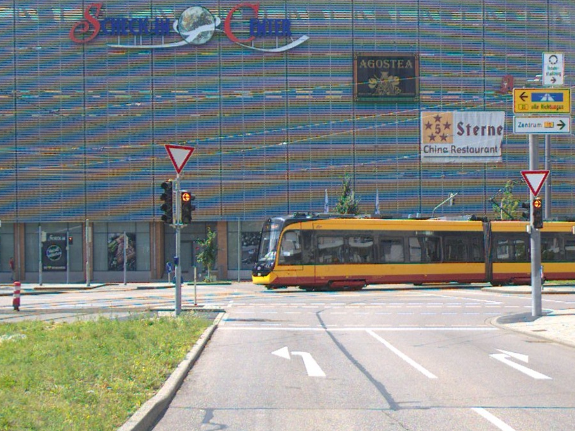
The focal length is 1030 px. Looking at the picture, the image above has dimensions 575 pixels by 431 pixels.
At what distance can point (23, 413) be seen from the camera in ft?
31.9

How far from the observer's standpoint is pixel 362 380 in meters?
13.7

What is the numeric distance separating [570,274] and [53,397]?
47.5m

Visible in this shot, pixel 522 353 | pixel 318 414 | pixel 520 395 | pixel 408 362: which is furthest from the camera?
pixel 522 353

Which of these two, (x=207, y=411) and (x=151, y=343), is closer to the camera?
(x=207, y=411)

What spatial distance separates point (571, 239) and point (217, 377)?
46883mm

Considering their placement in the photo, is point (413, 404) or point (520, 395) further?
point (520, 395)

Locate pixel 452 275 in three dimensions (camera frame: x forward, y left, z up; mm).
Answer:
(52283, -8478, -2949)

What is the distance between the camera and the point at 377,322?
2625cm

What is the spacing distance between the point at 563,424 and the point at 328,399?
2.89 meters

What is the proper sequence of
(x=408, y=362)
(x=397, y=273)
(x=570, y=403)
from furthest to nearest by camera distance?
(x=397, y=273), (x=408, y=362), (x=570, y=403)

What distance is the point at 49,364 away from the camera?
1454cm

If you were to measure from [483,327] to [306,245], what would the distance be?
80.0 ft

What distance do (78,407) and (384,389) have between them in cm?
443

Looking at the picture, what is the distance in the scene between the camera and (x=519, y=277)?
54010 mm

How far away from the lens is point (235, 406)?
1115cm

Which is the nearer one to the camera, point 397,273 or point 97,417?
point 97,417

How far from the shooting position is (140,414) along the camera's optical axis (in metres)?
9.63

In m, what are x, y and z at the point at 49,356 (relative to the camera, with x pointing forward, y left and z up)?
(15.72, 3.56, -2.03)

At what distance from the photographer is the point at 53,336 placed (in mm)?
20241

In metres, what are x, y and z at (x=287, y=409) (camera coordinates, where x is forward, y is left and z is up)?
(10.92, 0.00, -1.97)

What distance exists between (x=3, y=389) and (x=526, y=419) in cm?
583

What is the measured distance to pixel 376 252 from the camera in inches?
1972
